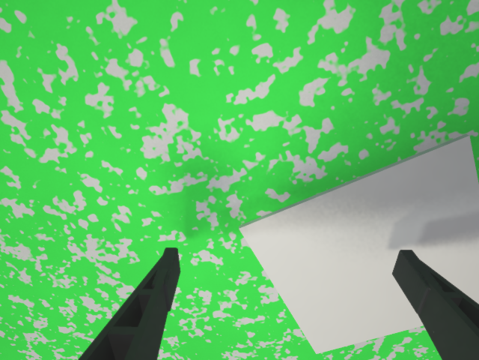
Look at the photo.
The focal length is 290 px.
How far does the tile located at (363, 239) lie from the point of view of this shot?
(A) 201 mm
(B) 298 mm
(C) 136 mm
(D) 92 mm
(C)
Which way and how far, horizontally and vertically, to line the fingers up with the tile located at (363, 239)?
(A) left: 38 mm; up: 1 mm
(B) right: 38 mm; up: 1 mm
(B)
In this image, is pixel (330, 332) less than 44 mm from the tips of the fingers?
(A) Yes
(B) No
(B)
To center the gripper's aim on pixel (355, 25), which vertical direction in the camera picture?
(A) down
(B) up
(B)
